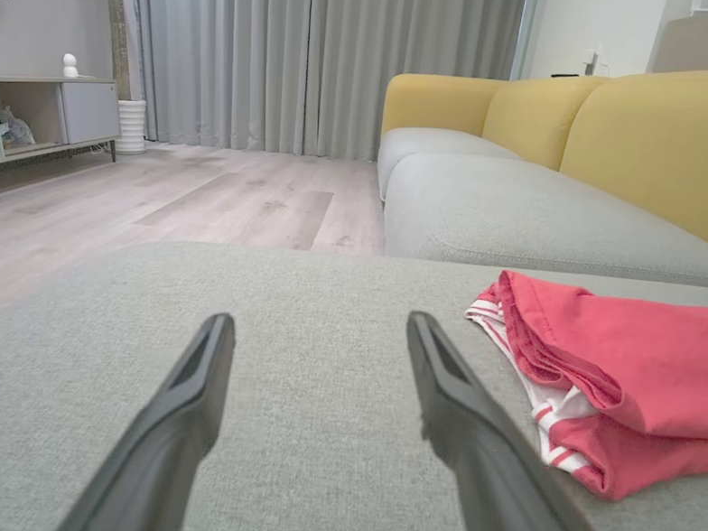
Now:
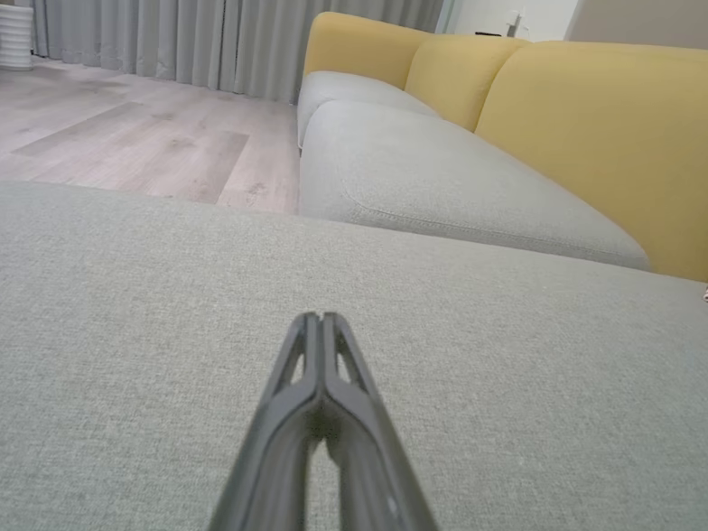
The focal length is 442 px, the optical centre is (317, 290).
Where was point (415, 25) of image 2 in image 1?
[489, 75]
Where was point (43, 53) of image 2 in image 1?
[153, 138]
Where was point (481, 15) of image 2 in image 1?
[557, 58]
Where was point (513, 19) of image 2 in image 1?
[590, 58]
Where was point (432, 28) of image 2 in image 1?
[506, 76]
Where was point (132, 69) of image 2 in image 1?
[227, 144]
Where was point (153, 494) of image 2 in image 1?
[312, 454]
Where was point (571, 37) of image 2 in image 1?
[653, 69]
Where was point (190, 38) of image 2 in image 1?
[277, 112]
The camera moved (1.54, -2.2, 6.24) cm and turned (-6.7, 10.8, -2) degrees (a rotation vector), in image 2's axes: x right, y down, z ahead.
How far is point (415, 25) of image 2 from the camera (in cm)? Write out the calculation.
Same point in image 1: (489, 75)
Lens distortion: small
Without the rotation = (489, 75) rotated by (6.7, -10.8, 2) degrees = (414, 26)
Disparity in x = 414 - 415 = -1 px, too small to triangulate
Depth ≈ 319.7 cm
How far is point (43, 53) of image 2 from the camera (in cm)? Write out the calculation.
Same point in image 1: (153, 138)
Lens distortion: too large to triangulate
Depth ≈ 320.0 cm
